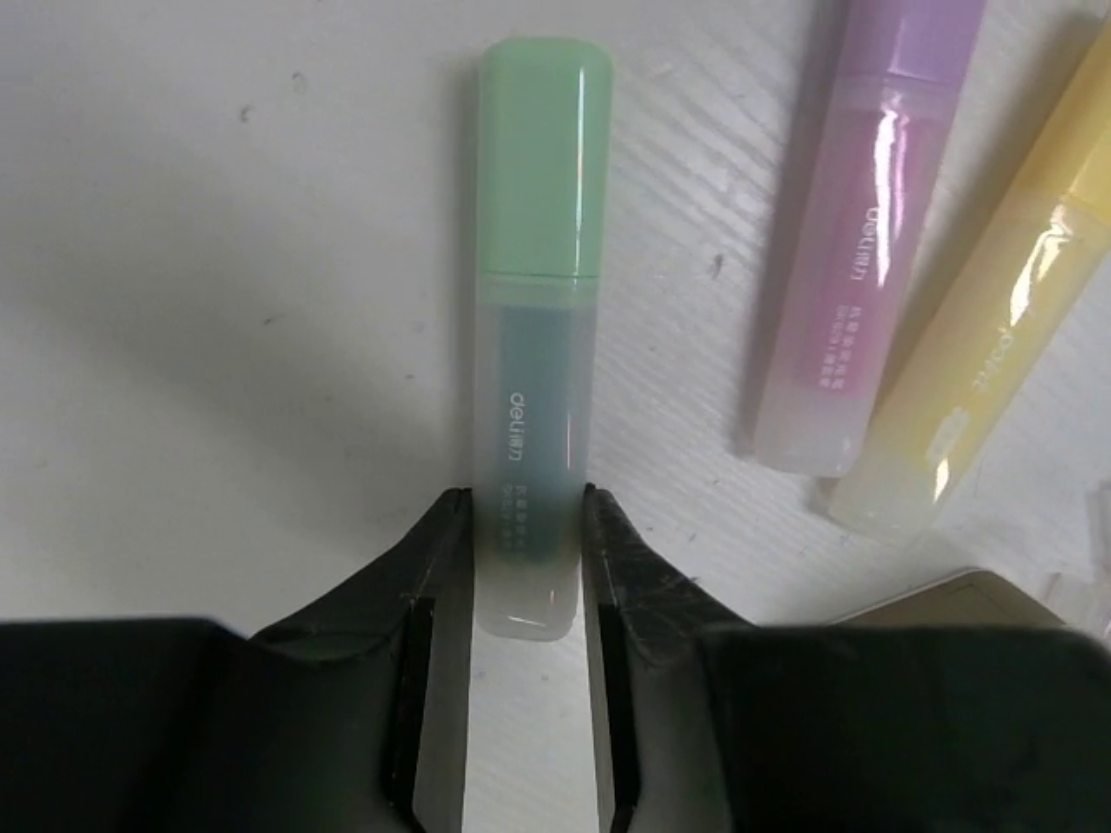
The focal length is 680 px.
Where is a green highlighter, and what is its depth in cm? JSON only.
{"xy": [545, 85], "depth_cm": 11.6}
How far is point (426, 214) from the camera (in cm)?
13.5
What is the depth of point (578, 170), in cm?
12.1
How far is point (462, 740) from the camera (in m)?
0.115
